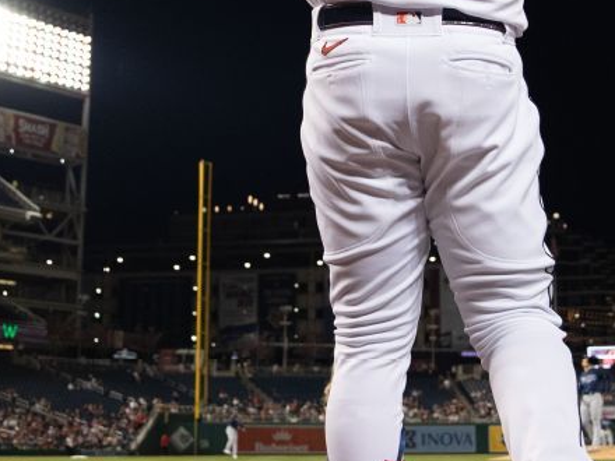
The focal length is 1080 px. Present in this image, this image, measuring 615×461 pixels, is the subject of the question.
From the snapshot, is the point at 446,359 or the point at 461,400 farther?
the point at 446,359

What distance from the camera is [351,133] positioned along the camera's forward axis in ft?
7.47

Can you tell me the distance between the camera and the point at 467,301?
2289 millimetres

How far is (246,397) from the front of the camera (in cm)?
4920

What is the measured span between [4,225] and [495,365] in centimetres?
5119

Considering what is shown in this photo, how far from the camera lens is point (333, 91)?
7.49 feet

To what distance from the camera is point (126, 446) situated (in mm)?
32602

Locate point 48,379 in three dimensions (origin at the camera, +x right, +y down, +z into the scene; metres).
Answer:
(-10.27, 5.84, 43.31)

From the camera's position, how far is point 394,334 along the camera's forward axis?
237cm

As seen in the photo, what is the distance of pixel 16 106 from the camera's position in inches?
2218

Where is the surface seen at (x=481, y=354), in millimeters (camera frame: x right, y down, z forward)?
(366, 257, 2313)

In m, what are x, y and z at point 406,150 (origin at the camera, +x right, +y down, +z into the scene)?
(0.21, -0.17, 2.27)

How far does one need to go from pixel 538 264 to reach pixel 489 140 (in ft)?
0.95

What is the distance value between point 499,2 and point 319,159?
526mm

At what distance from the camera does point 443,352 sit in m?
78.3

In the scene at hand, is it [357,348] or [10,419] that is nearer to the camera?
[357,348]

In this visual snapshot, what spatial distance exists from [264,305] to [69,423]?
145ft

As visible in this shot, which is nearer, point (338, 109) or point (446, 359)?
point (338, 109)

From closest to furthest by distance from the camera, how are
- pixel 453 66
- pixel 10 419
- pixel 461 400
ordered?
pixel 453 66 < pixel 10 419 < pixel 461 400

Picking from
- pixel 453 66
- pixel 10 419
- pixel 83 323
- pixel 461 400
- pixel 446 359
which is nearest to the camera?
pixel 453 66

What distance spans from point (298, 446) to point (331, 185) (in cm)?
2714

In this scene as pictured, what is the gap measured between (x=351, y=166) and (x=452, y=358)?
255 feet

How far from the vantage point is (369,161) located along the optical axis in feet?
7.55
